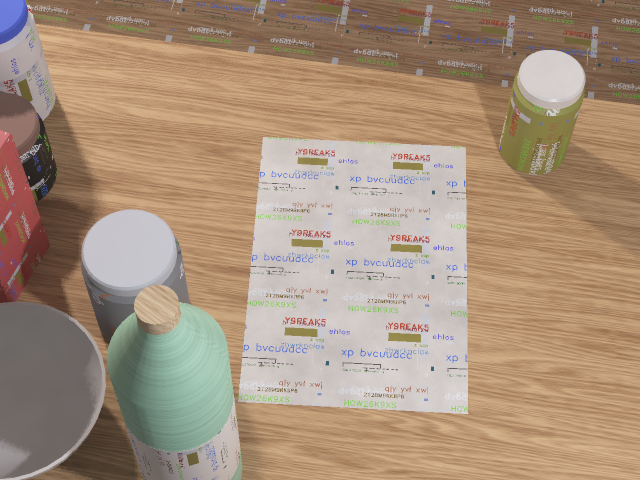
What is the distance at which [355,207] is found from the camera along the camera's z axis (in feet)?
4.06

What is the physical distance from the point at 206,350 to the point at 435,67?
1459mm

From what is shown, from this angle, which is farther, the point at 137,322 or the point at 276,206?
the point at 276,206

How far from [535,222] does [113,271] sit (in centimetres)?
43.1

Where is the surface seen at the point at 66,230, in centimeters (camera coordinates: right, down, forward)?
(-25.0, -0.9, 121.9)

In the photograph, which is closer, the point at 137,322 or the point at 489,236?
the point at 137,322

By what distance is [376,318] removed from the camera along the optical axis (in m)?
1.17

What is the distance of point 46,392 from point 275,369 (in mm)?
210

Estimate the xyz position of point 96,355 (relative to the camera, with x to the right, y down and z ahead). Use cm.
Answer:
(-19.8, 10.2, 109.3)

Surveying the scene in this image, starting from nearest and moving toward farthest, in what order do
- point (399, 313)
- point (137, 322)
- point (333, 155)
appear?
point (137, 322), point (399, 313), point (333, 155)

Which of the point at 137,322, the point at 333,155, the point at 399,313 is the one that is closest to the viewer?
the point at 137,322

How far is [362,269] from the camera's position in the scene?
3.937 ft

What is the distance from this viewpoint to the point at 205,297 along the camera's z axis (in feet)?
3.88

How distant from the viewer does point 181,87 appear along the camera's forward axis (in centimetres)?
131.2

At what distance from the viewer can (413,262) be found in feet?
3.95

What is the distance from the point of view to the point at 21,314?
44.20 inches

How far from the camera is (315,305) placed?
117.9 cm

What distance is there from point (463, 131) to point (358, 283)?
213mm

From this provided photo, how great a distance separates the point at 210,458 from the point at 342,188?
371 millimetres

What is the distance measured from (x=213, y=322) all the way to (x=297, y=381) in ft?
0.84

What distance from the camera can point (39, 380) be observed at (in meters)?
1.13

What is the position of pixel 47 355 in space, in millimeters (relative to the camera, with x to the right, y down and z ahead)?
(-250, 106, 1135)
